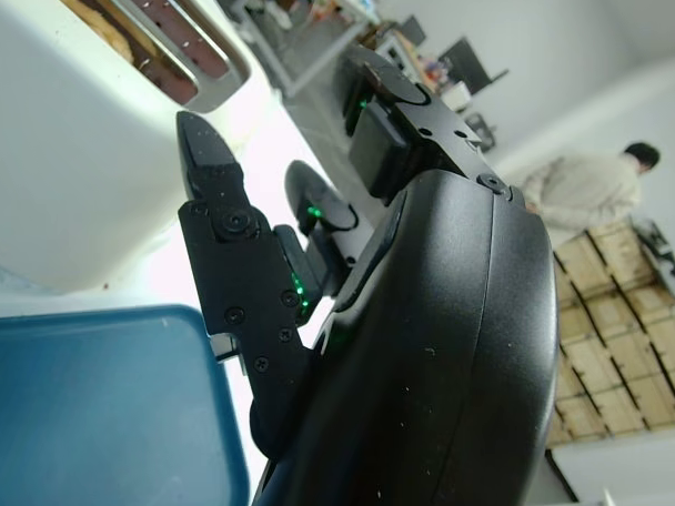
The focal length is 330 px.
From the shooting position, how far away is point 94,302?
0.220 m

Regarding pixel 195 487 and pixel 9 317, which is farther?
pixel 195 487

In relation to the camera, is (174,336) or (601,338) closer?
(174,336)

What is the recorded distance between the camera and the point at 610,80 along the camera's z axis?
2.950m

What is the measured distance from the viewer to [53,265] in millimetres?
183

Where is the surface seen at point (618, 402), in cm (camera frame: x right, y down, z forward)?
(239.3, 127.0, 292.4)

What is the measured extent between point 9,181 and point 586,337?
12.250 ft

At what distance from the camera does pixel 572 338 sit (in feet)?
9.990

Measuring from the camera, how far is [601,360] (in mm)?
2956

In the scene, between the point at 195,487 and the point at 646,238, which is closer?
the point at 195,487

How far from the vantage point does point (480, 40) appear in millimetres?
3242

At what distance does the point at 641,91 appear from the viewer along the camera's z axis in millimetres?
2739

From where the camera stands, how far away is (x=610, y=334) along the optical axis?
2.905 meters

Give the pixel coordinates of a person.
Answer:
(585, 188)

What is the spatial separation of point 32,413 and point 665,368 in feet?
12.822

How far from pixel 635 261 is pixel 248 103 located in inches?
141.27

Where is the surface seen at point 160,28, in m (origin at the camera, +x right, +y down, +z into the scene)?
(-0.092, -0.117, 0.167)

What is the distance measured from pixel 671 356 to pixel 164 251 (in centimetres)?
382.1
